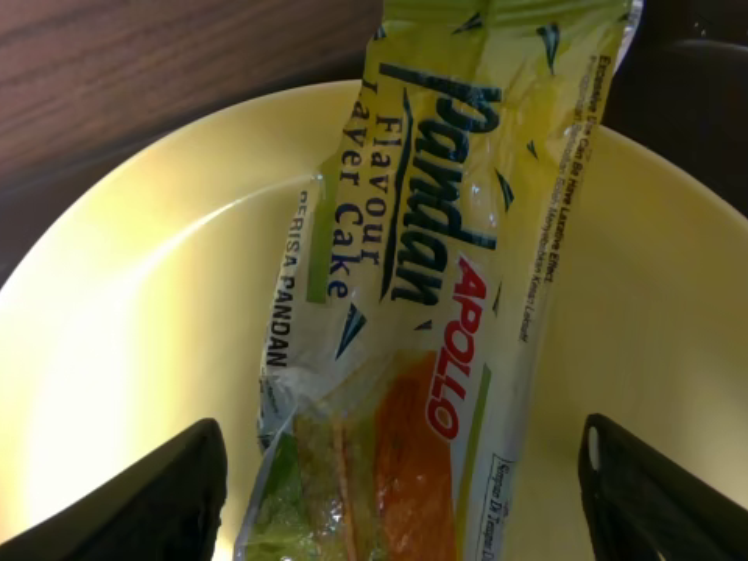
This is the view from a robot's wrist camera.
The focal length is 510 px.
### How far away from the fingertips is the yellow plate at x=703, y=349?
63 mm

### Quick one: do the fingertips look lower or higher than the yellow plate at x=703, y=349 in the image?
lower

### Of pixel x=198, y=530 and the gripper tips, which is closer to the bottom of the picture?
pixel x=198, y=530

